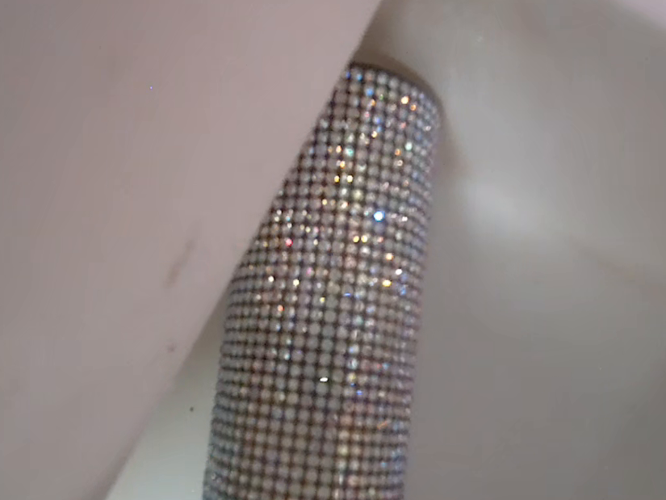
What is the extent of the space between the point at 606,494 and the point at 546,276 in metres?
0.05

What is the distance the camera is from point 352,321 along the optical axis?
0.10 m

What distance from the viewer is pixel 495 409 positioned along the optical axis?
5.20 inches

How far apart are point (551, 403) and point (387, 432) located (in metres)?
0.06

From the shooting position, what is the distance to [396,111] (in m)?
0.11

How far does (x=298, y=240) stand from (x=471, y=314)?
0.188ft

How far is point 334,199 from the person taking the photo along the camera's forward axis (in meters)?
0.10

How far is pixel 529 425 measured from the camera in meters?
0.13

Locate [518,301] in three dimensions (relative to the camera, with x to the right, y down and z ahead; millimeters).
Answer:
(45, 13, 137)

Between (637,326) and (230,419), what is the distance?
100mm

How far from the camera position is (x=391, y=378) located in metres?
0.10

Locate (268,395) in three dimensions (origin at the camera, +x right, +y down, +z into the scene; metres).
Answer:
(-0.011, 0.024, 0.093)

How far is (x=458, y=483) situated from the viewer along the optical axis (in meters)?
0.13

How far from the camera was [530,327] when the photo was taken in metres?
0.14

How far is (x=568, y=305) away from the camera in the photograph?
0.14 metres

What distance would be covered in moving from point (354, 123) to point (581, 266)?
0.233ft

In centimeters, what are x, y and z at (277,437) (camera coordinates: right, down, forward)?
(-1.0, 3.0, 9.1)
